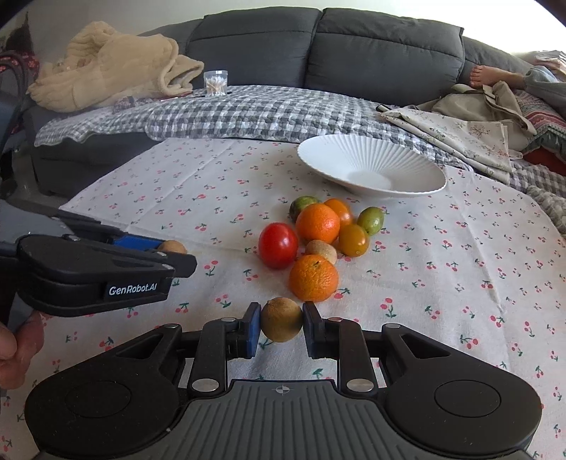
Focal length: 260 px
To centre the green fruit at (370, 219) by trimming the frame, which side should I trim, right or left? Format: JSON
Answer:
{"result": "left"}
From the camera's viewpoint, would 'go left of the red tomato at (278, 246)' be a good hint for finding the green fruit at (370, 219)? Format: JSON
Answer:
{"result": "no"}
